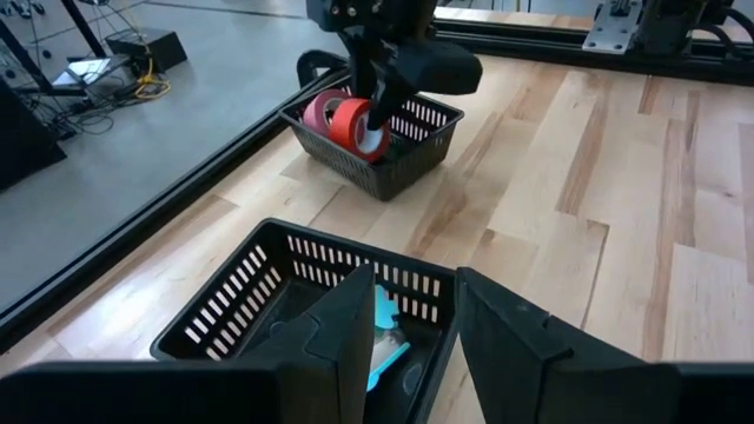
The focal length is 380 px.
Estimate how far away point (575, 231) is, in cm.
30.5
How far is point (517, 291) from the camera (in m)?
0.273
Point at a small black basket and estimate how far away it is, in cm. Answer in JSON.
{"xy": [422, 124], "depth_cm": 38.9}
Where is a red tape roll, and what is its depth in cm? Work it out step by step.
Position in the image: (368, 143)
Edge pixels: (336, 112), (387, 143)
Span in the image = √((387 - 336)² + (143 - 112)²) = 60 px
Physical span ≈ 5.6 cm
Depth = focal length · physical span / span in the image = 380 · 5.6 / 60 = 35.5 cm
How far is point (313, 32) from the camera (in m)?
3.253
